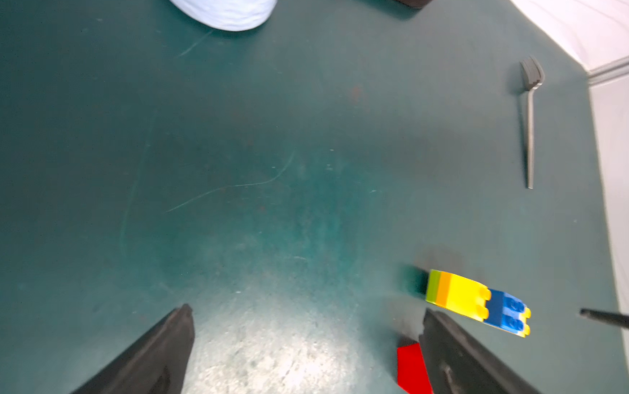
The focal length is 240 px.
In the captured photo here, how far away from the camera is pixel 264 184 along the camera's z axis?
19.8 centimetres

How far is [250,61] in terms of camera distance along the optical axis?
0.201 meters

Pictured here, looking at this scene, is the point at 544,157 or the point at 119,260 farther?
the point at 544,157

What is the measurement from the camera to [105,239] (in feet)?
0.482

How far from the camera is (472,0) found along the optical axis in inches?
14.94

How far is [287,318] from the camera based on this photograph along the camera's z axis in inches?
7.74

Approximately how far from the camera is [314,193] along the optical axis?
0.219 metres

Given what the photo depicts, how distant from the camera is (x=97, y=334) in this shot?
142 mm

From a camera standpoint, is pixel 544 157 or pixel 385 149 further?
pixel 544 157

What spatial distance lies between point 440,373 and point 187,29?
0.245m

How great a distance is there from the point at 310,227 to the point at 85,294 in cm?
15.3

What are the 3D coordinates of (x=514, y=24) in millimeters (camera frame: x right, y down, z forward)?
(366, -297, 442)

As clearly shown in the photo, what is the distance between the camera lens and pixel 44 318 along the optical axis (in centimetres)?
13.2

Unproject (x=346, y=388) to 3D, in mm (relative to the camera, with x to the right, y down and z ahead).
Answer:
(27, 155, 216)

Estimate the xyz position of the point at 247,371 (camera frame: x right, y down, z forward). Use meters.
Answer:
(-0.049, 0.118, 0.179)

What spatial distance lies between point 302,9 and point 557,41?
631 mm

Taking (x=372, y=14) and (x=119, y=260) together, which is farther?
(x=372, y=14)

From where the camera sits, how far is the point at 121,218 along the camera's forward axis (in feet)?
0.497

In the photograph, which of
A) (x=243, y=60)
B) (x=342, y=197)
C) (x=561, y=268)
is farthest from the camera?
(x=561, y=268)

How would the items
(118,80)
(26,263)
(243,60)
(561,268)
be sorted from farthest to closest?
1. (561,268)
2. (243,60)
3. (118,80)
4. (26,263)

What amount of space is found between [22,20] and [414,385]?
0.377 meters

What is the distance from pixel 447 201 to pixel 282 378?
25.5cm

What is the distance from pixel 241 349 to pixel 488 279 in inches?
12.56
